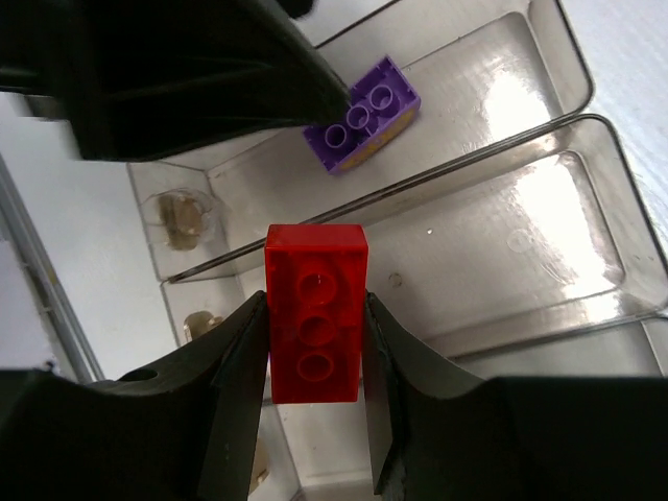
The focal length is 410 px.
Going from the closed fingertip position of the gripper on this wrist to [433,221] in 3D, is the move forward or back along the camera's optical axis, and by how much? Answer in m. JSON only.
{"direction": "forward", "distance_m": 0.084}

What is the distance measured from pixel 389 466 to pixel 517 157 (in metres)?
0.186

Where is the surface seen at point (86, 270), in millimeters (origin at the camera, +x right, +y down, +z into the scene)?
(-217, 12, 355)

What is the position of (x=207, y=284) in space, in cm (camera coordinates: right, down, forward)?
(-8.1, 1.8, 26.1)

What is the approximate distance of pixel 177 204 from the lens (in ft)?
0.836

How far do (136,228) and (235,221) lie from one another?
0.324ft

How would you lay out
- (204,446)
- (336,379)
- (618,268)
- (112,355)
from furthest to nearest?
(112,355), (618,268), (336,379), (204,446)

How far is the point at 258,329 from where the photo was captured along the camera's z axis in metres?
0.119

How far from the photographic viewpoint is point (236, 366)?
0.091m

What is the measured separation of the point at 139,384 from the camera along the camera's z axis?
6.7 centimetres

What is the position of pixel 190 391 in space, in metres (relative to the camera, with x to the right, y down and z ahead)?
(-0.023, 0.021, 0.065)

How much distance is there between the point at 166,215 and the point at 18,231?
252 millimetres

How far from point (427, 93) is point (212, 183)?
0.159 m

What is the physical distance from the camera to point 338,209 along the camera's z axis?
0.193 m

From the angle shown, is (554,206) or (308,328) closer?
(308,328)

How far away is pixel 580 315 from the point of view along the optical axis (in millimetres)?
206

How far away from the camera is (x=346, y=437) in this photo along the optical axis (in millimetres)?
262

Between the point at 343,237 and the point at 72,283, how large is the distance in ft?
1.102

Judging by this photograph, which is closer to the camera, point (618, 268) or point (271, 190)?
point (618, 268)

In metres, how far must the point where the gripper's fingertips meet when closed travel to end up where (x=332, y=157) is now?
0.110

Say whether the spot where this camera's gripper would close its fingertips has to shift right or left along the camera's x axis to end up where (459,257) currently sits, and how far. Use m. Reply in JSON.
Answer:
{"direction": "right", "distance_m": 0.077}

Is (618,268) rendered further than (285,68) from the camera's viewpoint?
Yes

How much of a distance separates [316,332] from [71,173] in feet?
1.093

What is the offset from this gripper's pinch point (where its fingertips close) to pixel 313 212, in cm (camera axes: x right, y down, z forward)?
(-0.7, -4.5, 11.4)

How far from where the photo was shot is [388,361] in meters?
0.087

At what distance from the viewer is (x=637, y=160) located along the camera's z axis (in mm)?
195

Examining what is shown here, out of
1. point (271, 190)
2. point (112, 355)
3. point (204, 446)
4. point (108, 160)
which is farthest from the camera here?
point (112, 355)
